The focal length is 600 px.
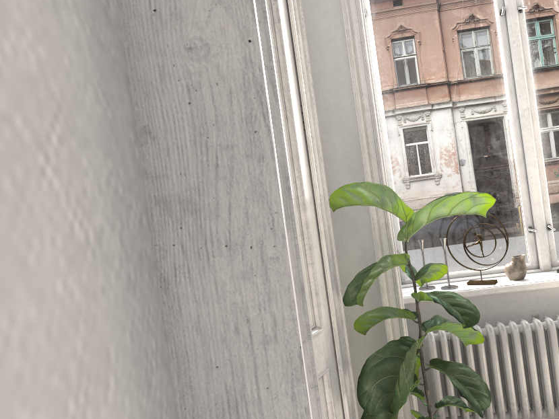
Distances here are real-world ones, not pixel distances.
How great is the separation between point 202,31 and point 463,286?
3451 mm

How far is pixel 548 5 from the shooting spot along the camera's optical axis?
3.54 metres

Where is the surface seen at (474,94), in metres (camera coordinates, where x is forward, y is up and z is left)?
(3.61, 0.69, -1.17)

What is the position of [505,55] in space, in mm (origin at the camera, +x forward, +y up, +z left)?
(3560, 915, -1340)

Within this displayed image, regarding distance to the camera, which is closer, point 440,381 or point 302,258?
point 302,258

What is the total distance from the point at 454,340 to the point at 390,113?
138 cm

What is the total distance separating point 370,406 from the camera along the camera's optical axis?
8.11 feet

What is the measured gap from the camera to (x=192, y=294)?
23 cm

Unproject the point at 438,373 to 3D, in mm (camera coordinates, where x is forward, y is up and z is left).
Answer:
(3296, -894, -866)

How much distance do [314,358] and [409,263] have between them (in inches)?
58.6

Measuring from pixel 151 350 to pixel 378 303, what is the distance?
3.09 meters

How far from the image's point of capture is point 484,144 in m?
3.62

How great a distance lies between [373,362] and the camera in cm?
259

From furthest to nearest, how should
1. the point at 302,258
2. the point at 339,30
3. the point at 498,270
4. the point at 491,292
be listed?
the point at 498,270, the point at 491,292, the point at 339,30, the point at 302,258

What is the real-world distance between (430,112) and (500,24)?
651 millimetres

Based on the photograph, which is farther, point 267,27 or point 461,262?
point 461,262

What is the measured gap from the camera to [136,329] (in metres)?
0.20

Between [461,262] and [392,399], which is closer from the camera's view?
[392,399]

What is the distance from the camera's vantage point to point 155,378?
21cm

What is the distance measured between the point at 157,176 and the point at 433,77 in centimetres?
362

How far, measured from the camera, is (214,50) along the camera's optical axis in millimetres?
224

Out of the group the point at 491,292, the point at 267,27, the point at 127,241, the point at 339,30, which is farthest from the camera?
the point at 491,292

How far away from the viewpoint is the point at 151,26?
0.23 metres
